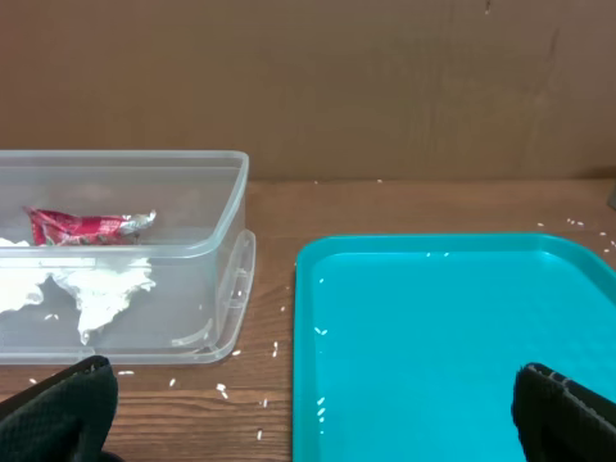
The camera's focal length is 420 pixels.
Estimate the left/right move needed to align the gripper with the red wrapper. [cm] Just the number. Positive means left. 25.2
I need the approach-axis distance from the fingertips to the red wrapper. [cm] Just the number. 29.5
